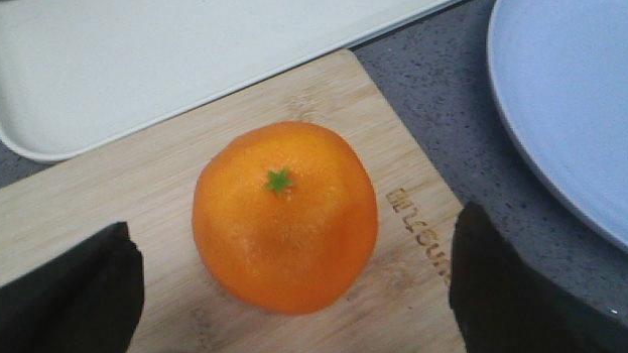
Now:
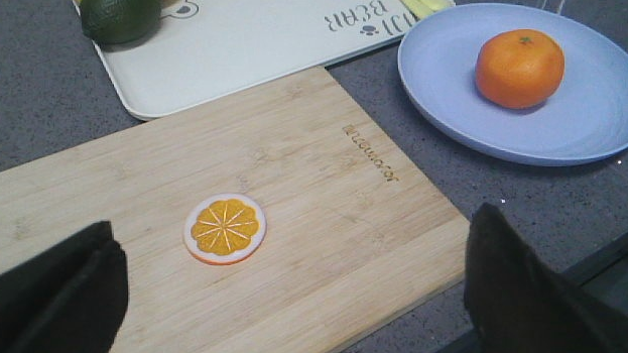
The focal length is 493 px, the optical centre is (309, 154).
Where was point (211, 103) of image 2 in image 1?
[150, 133]
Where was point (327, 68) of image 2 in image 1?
[355, 48]
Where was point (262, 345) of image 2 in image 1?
out of view
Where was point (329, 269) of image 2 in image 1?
out of view
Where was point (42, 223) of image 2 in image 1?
out of view
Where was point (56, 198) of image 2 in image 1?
out of view
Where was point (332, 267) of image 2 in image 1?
out of view
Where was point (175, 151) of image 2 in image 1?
hidden
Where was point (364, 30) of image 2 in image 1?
out of view
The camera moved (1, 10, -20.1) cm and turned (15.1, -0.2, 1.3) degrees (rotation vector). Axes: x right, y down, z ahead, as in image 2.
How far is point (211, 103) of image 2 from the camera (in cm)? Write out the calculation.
In image 1: (150, 133)
Lens distortion: small
With the camera's turn undone = (150, 133) rotated by (-15.1, 0.2, -1.3) degrees = (149, 268)
Disparity in y = 268 - 103 = 165 px
Pixels from centre = 268 - 154 = 114 px
Depth = (focal length * move down - pixels from centre * move ahead) / disparity = (493 * 10 - 114 * (-20.1)) / 165 = (4930 - (-2291.4)) / 165 = 7221.4 / 165 = 43.8 cm
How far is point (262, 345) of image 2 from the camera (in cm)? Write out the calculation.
In image 1: out of view, so can't triangulate
Depth ≈ 29.6 cm
